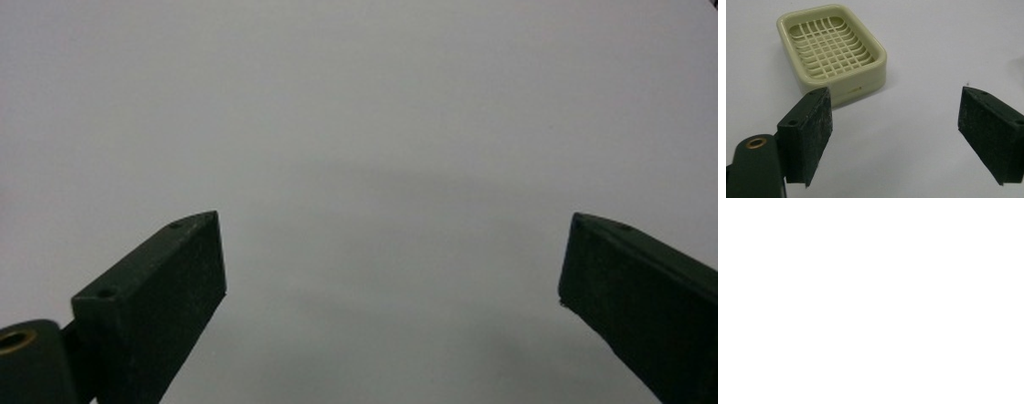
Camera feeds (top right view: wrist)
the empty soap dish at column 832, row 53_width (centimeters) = 8.4
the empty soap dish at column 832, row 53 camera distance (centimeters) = 21.0
